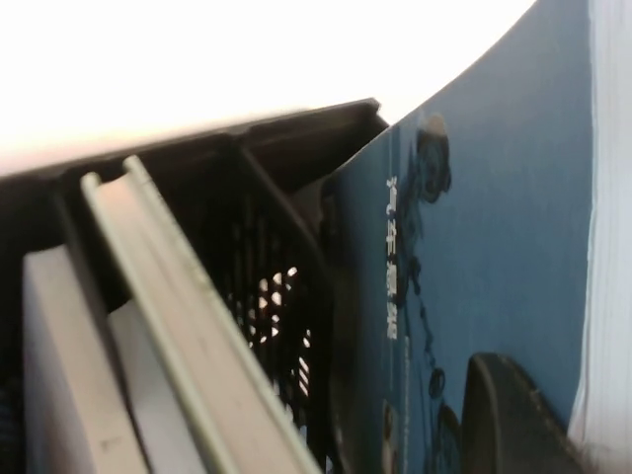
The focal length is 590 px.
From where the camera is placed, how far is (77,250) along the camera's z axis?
23.5cm

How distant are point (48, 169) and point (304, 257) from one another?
4.59 inches

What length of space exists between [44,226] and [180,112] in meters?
0.08

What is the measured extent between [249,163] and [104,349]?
0.383 ft

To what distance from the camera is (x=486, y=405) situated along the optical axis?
9.1 cm

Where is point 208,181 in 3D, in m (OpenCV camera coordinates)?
(-0.052, -0.032, 0.301)

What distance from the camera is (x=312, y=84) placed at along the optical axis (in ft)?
1.05

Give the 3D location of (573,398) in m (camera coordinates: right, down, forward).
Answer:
(0.040, 0.024, 0.093)

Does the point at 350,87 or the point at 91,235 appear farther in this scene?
the point at 350,87

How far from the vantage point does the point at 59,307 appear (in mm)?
224

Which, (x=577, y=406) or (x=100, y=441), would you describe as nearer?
(x=577, y=406)

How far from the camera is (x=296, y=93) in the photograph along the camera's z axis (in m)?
0.32

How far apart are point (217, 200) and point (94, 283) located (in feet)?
0.31

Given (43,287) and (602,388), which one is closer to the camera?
(602,388)

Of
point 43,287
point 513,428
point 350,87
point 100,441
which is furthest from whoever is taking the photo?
point 350,87

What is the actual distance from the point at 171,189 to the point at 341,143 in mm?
109

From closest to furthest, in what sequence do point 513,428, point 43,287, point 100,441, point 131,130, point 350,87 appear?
point 513,428 → point 100,441 → point 43,287 → point 131,130 → point 350,87

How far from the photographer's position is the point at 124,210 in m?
0.23

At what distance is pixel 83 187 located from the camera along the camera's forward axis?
24.6 cm

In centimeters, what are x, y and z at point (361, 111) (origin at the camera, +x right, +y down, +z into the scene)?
(2.9, -7.8, 34.6)

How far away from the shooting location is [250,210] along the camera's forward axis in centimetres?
30.0

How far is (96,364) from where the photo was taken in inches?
8.31
